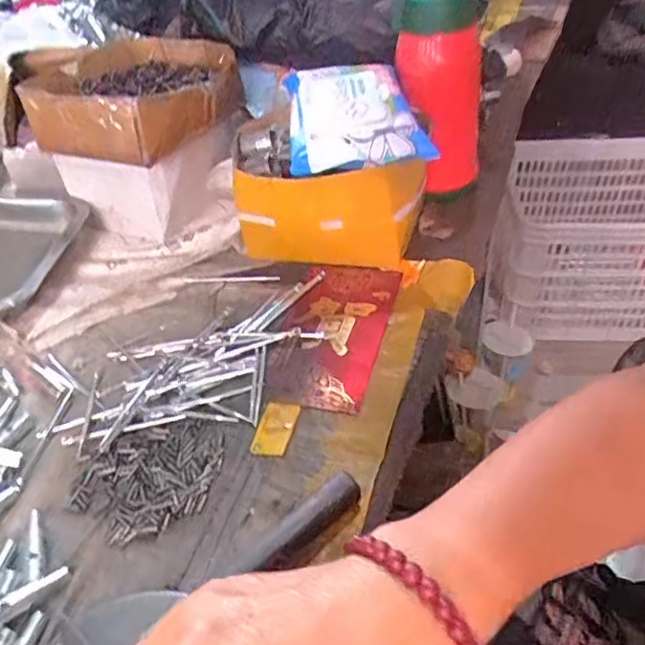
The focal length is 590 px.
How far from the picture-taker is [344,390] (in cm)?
42.6

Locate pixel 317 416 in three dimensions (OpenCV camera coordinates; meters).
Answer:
(-0.004, 0.066, 0.413)

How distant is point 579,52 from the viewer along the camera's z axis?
4.595 ft

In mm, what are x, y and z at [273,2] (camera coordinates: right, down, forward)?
(-52, -336, 617)

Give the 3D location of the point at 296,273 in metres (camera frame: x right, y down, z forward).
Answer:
(-0.024, -0.046, 0.546)

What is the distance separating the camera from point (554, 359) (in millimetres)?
1274

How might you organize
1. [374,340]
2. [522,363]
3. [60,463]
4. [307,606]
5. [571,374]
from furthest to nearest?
[571,374], [522,363], [374,340], [60,463], [307,606]

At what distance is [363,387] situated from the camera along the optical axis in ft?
1.39

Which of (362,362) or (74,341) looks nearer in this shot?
(362,362)

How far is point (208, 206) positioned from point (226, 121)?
0.325 feet

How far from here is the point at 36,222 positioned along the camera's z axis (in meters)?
0.64

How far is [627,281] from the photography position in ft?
4.19

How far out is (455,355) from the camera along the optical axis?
972 mm

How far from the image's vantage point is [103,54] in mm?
656

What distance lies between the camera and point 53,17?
721mm

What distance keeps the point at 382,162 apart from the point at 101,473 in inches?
11.95

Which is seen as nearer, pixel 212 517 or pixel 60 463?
pixel 212 517

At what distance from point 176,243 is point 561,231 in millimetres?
878

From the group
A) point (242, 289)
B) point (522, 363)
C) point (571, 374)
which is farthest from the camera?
point (571, 374)

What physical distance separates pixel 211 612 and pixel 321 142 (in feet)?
1.17

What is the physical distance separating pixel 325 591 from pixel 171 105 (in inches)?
17.20

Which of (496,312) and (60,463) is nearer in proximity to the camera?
(60,463)

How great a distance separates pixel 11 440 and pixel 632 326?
1305mm
